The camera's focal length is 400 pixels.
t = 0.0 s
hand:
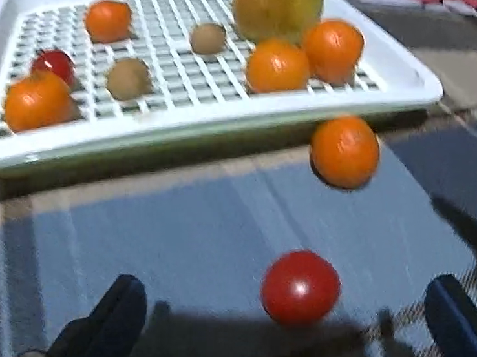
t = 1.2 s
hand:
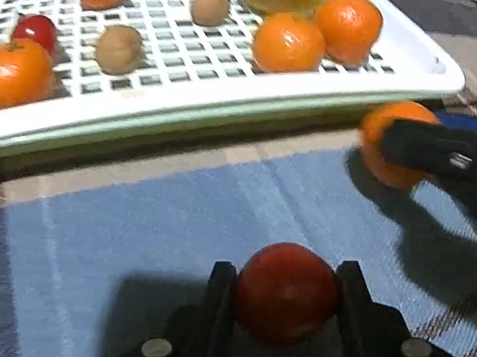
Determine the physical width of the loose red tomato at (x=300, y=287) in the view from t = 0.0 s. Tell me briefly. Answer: 1.2 inches or so.
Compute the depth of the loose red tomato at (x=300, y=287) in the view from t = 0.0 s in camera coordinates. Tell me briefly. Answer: Maybe 5.6 inches.
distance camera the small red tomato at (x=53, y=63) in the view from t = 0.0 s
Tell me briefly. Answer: 7.8 inches, roughly.
